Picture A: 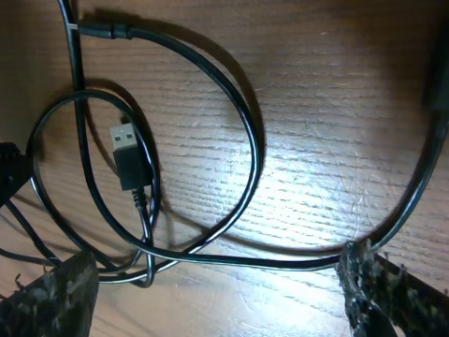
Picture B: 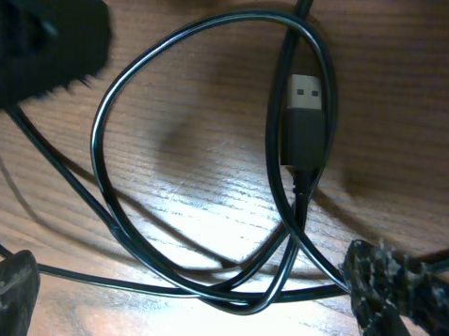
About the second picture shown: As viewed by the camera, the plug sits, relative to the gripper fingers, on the right.
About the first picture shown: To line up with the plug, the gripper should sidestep left.
